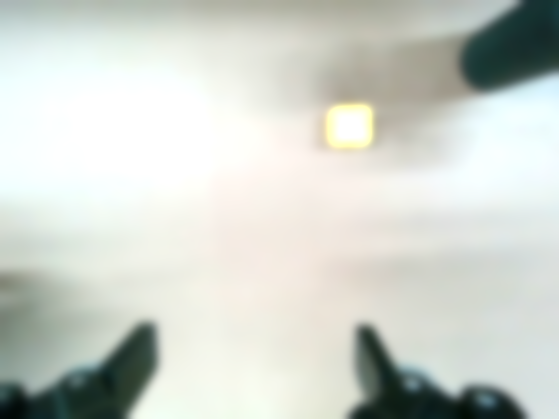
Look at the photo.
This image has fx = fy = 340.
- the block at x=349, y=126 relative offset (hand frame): right 111 mm, up 143 mm and forward 338 mm
